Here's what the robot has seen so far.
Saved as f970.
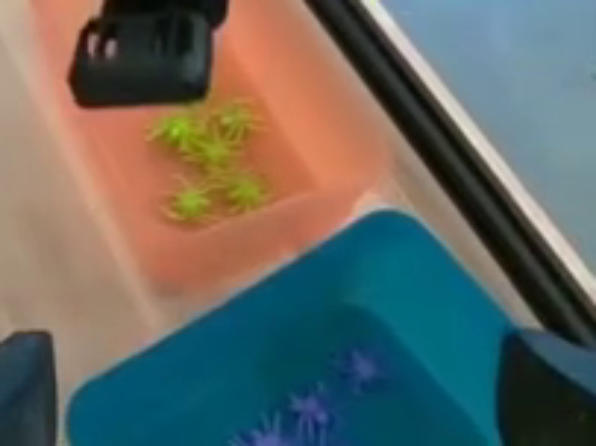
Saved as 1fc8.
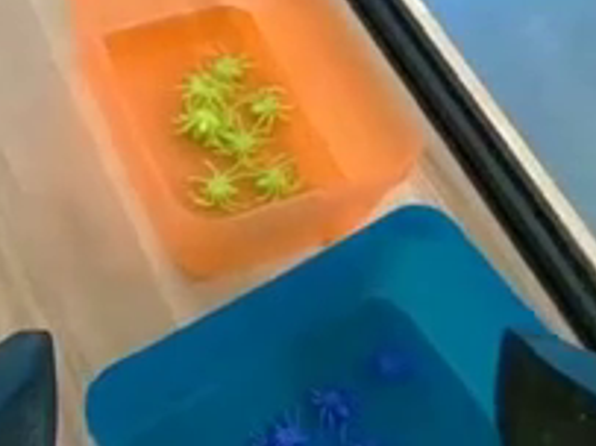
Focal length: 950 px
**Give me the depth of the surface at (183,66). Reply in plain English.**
Roughly 538 mm.

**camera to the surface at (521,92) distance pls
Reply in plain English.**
The depth is 1775 mm.

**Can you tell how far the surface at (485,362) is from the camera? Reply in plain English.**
Approximately 448 mm.

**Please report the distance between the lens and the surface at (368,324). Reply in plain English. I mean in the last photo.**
It's roughly 469 mm from the lens.

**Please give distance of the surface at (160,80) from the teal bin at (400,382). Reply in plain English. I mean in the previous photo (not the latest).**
193 mm or so.

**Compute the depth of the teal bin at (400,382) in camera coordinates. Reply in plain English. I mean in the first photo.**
Depth: 464 mm.

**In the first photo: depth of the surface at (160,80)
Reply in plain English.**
It's roughly 366 mm from the lens.

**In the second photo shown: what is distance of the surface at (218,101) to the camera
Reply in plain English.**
Roughly 524 mm.

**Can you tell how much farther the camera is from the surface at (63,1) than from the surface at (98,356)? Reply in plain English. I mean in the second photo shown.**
It's 111 mm farther away.

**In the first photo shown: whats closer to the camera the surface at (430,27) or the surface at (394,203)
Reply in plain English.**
The nearer one is the surface at (394,203).

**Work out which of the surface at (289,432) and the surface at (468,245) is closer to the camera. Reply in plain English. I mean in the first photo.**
the surface at (289,432)

